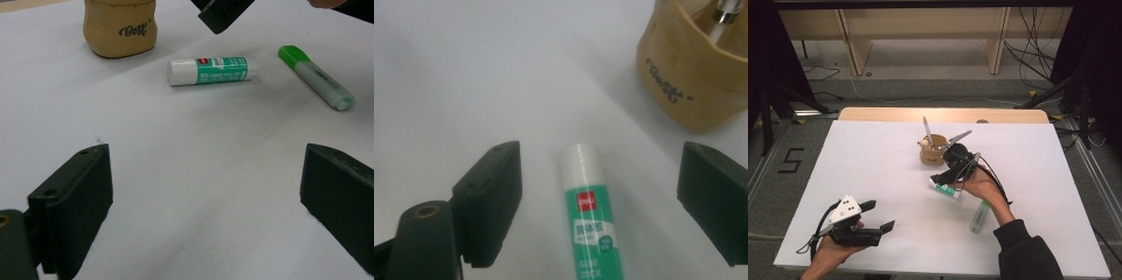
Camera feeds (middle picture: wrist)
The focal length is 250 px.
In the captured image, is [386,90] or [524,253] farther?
[386,90]

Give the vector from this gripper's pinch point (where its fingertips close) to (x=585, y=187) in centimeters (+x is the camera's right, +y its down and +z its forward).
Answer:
(-0.2, 2.0, 3.0)

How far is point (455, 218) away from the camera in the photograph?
6.8 cm

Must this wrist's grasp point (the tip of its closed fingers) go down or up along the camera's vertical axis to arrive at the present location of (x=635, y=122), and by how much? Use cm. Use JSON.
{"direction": "up", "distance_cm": 1.9}

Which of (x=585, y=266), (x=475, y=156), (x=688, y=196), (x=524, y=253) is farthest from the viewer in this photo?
(x=475, y=156)

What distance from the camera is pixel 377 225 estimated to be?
181mm

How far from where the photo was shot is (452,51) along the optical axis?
228mm

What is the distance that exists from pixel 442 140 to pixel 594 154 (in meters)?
0.119

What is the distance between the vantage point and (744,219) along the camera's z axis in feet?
0.212

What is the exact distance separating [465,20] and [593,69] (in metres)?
0.132

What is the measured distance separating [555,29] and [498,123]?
9.6cm

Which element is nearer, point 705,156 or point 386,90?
point 705,156

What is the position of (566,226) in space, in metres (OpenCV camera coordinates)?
(0.004, 0.055, 0.160)

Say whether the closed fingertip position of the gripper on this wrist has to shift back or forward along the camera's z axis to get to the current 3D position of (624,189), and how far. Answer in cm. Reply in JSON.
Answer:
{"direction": "forward", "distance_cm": 5.1}

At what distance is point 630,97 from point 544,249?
12.0 cm

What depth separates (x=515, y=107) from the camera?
0.197 meters

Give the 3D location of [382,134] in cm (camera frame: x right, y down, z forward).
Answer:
(-14.0, -0.4, 20.8)

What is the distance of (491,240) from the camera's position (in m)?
0.071

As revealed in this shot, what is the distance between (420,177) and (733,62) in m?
0.203

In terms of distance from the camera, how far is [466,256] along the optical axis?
0.231ft

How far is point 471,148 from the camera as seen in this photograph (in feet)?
0.626

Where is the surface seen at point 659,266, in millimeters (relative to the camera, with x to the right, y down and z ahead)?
(58, 74, 144)

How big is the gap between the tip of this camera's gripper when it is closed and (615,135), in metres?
0.069

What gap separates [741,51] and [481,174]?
0.167m

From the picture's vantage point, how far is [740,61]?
0.099 m

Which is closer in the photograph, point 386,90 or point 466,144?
point 466,144

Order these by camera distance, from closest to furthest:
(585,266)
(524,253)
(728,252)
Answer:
1. (728,252)
2. (585,266)
3. (524,253)
